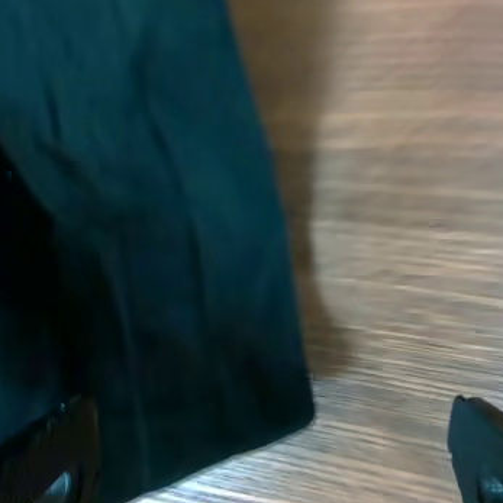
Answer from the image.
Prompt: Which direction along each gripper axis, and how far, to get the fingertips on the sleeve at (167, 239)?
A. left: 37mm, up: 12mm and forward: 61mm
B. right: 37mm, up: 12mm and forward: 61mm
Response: A

